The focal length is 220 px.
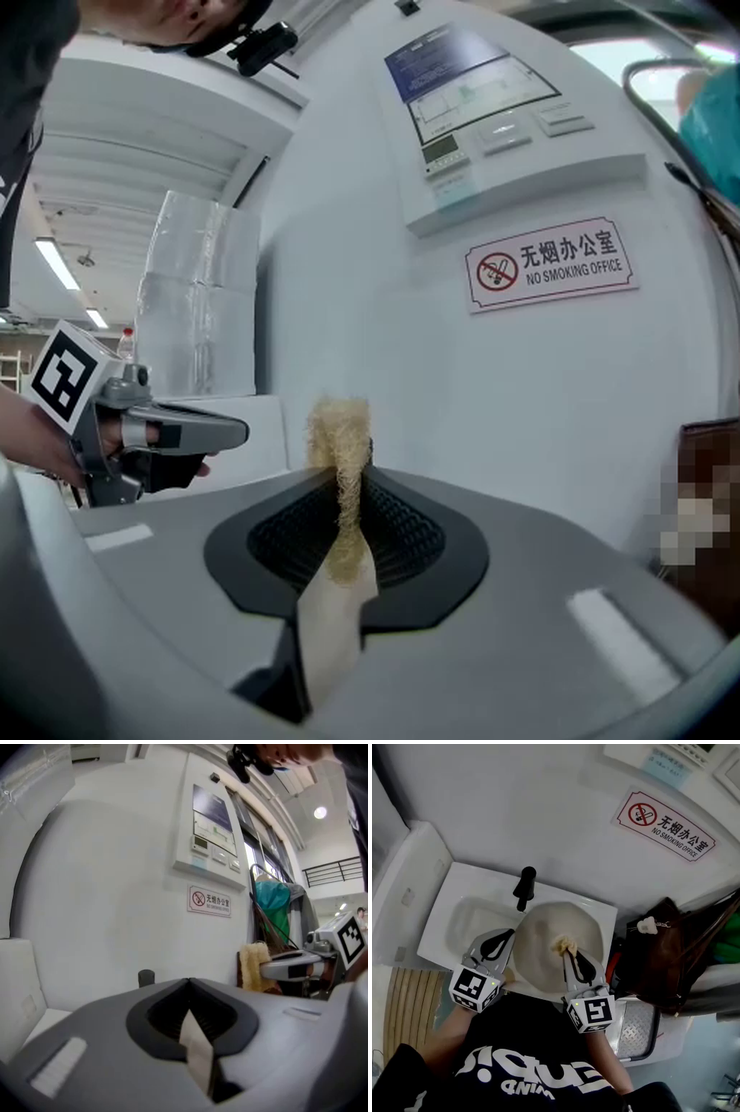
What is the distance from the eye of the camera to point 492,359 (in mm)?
311

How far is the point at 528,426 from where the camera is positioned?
0.274m

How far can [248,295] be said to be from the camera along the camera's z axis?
645 millimetres

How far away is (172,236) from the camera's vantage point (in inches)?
17.39

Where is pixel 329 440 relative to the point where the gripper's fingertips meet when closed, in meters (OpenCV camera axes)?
(-0.007, -0.013, 0.003)

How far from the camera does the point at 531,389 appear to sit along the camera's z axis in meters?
0.274

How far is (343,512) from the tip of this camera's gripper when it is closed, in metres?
0.023

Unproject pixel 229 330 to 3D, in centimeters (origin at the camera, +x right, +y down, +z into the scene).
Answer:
(-43.1, -12.2, 59.5)

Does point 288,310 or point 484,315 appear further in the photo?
point 288,310

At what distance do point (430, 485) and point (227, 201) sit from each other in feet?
6.968

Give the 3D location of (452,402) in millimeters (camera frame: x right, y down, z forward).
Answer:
(137, 54, 348)

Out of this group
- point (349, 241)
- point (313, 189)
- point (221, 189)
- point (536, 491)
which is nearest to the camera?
point (536, 491)

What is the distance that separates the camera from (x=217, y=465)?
47.2cm

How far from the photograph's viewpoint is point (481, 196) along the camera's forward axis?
0.884 ft

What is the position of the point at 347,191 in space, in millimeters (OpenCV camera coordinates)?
(-56, -498, 502)

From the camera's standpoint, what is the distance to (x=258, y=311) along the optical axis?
0.801 metres

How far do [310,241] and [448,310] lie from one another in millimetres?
499

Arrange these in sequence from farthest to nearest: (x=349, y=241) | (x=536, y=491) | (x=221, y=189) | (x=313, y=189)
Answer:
1. (x=221, y=189)
2. (x=313, y=189)
3. (x=349, y=241)
4. (x=536, y=491)

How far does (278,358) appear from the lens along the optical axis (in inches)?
26.85

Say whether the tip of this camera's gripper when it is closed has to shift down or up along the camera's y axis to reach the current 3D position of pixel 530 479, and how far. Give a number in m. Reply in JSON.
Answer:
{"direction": "down", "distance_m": 0.110}

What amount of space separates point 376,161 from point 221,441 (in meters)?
0.684

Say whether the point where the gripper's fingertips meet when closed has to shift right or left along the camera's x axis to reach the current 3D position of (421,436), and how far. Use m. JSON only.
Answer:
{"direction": "right", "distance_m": 0.107}

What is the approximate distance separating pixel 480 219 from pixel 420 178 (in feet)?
0.457

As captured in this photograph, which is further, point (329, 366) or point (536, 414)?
point (329, 366)

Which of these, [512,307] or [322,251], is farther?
[322,251]

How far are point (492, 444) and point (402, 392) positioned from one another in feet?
0.582

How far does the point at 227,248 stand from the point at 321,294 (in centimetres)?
39.7
